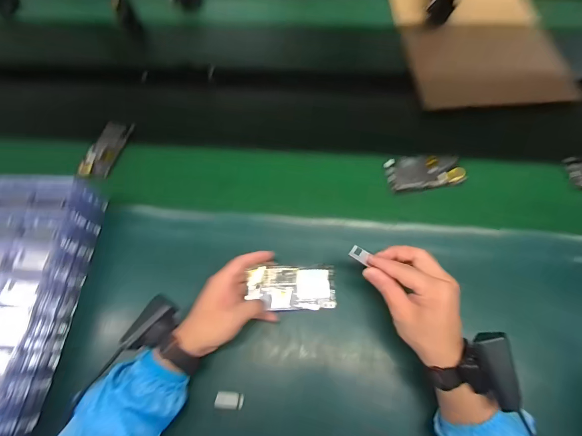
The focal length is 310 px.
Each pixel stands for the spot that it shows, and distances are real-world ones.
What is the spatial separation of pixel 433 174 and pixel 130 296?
1.797ft

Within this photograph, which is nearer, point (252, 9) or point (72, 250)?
point (72, 250)

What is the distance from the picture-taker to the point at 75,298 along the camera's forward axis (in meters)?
0.47

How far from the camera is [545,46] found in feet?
2.23

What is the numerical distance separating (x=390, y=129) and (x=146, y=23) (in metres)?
0.60

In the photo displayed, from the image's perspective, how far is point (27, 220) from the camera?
46.1 centimetres

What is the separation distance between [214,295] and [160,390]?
122mm

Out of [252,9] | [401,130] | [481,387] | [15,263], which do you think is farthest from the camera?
[252,9]

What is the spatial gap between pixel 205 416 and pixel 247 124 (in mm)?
516

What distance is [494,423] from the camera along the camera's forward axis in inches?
12.76

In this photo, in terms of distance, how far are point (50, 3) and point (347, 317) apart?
114.1cm

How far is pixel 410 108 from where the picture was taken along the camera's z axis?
61.6 cm

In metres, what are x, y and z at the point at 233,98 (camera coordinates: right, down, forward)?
(-0.120, -0.247, 0.649)

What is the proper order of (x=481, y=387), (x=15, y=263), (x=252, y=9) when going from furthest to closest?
(x=252, y=9) > (x=15, y=263) > (x=481, y=387)

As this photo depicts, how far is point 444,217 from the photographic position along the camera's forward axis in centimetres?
60.6

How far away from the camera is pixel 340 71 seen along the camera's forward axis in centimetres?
62.1

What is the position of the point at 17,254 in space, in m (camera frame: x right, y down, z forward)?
(-0.384, 0.052, 0.441)

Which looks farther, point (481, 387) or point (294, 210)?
point (294, 210)

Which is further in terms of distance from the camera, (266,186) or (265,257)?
(266,186)

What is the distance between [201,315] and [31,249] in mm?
277

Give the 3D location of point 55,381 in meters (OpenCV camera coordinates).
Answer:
(-0.328, 0.228, 0.438)

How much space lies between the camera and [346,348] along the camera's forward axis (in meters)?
0.44

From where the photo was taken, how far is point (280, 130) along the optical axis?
2.158 feet
